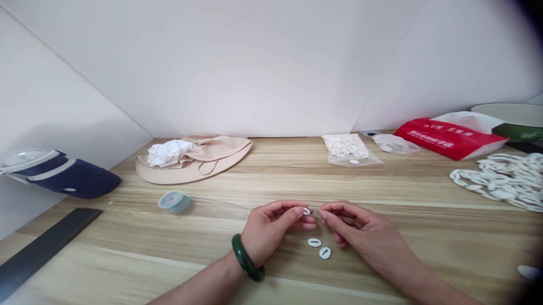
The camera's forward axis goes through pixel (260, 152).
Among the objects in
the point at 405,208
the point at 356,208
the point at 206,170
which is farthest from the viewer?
the point at 206,170

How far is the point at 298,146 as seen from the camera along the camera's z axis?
0.42 meters

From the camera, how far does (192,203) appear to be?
302mm

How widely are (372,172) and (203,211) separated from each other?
1.319 feet

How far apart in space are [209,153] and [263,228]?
0.34 meters

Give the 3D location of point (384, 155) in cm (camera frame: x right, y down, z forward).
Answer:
(32.4, 1.0, 34.7)

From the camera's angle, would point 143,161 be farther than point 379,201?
Yes

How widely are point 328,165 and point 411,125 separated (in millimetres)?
285

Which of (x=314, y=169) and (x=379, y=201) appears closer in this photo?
(x=379, y=201)

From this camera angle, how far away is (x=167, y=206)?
265mm

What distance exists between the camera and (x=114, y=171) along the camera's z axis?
0.45 m

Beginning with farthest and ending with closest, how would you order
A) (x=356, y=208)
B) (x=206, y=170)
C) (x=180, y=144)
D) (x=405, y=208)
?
(x=180, y=144)
(x=206, y=170)
(x=405, y=208)
(x=356, y=208)

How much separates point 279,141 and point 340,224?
334 millimetres

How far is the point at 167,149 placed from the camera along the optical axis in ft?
1.32

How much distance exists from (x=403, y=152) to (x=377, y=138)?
77 mm

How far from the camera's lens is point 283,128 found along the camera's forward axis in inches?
48.32

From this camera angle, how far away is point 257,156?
40.7 cm

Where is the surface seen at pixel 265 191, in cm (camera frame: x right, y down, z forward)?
(1.2, 11.9, 30.4)

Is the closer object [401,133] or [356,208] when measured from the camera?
[356,208]

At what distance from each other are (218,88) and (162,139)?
0.87 meters

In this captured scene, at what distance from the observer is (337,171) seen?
327mm

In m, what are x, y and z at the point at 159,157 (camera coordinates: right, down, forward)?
(-0.300, 0.022, 0.394)

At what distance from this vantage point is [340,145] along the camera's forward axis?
37.6 centimetres
